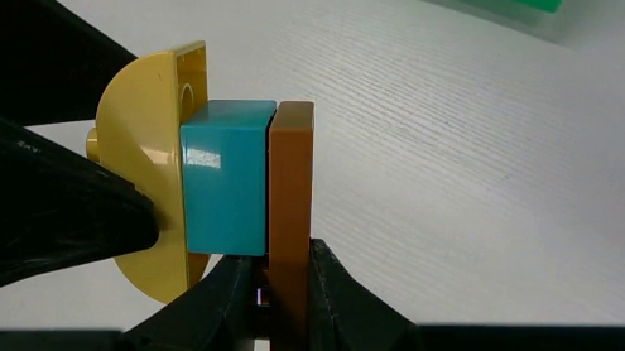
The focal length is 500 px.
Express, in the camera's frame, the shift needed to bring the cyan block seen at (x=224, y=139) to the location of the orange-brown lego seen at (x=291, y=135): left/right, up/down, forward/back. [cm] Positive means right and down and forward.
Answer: [+1.4, -0.1, -0.1]
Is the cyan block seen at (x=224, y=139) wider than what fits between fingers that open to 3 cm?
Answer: No.
